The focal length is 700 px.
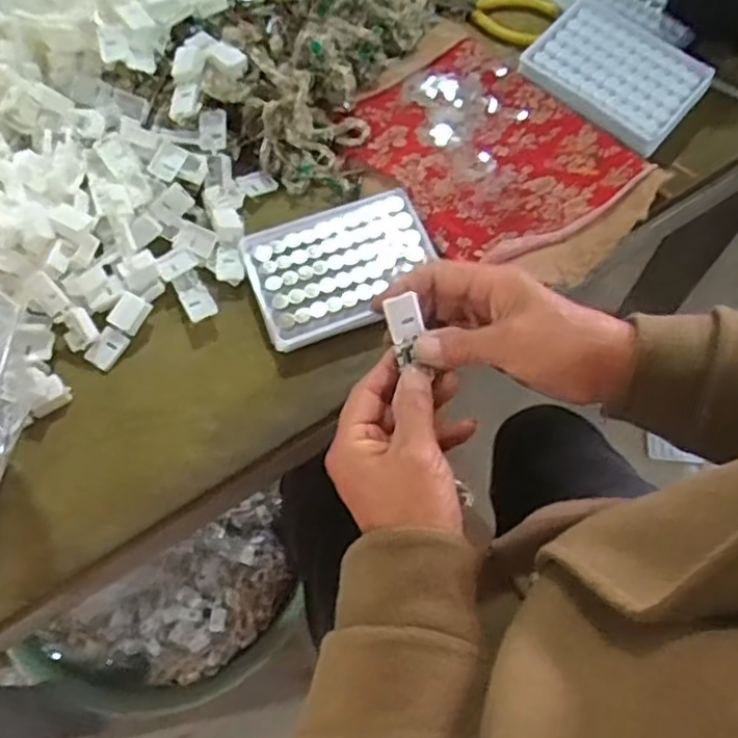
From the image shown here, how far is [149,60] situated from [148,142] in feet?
0.19

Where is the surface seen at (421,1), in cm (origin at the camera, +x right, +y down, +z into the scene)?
(4.5, -31.0, 61.0)

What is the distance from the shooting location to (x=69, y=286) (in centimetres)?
48.9

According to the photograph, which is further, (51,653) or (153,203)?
(51,653)

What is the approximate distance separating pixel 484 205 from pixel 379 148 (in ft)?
0.30

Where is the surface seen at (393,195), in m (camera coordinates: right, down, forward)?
(0.018, -0.125, 0.518)

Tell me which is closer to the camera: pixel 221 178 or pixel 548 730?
pixel 548 730

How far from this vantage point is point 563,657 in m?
0.30

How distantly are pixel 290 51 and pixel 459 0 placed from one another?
0.17 meters

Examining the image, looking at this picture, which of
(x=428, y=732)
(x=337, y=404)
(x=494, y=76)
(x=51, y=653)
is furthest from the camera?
(x=51, y=653)

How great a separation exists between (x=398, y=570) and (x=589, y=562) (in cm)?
9.2

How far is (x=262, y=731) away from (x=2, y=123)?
86.1 cm

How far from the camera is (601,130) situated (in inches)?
21.39

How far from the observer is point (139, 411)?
1.524 feet

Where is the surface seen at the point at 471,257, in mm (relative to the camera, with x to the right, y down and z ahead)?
(74, -80, 506)

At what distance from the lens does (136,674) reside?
92.7 cm

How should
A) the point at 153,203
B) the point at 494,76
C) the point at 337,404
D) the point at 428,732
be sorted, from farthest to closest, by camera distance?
the point at 494,76
the point at 153,203
the point at 337,404
the point at 428,732

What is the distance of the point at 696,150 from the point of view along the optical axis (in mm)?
554

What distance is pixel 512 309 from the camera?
1.281ft

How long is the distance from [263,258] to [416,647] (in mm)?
289

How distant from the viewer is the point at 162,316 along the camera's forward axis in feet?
1.66

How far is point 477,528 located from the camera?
3.671 feet

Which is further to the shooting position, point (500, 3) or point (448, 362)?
point (500, 3)
